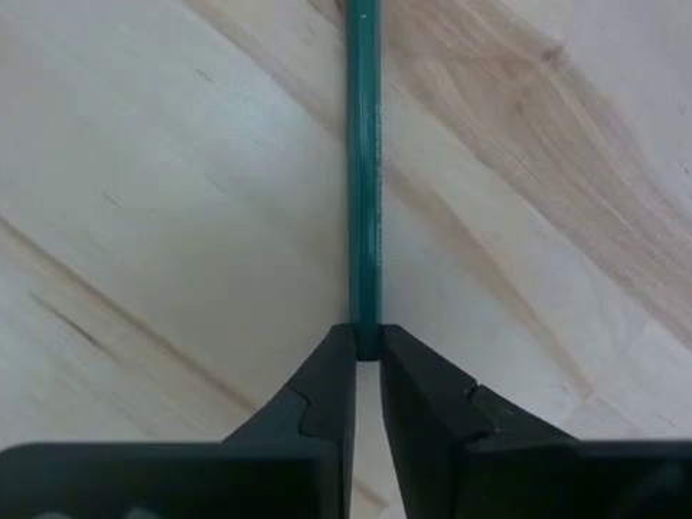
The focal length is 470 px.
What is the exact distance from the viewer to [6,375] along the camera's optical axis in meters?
0.093

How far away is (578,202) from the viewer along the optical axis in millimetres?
109

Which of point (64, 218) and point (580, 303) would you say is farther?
point (580, 303)

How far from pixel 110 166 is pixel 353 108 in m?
0.050

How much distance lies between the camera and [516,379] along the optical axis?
11.2 cm

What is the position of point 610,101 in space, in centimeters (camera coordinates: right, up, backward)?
(5.9, 3.5, -10.7)

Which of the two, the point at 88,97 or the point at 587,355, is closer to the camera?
the point at 88,97

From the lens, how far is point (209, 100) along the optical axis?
0.093 metres

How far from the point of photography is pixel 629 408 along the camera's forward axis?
0.119 m

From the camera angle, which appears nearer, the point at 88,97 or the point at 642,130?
the point at 88,97

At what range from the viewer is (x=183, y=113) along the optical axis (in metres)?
0.092

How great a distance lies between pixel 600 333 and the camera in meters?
0.114

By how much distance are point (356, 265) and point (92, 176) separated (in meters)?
0.057

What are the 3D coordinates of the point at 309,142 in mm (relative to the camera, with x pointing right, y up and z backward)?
(-8, 24, -97)

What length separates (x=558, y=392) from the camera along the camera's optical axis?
0.377 ft

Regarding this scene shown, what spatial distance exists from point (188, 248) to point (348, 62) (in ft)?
0.165

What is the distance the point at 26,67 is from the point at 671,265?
0.482 feet
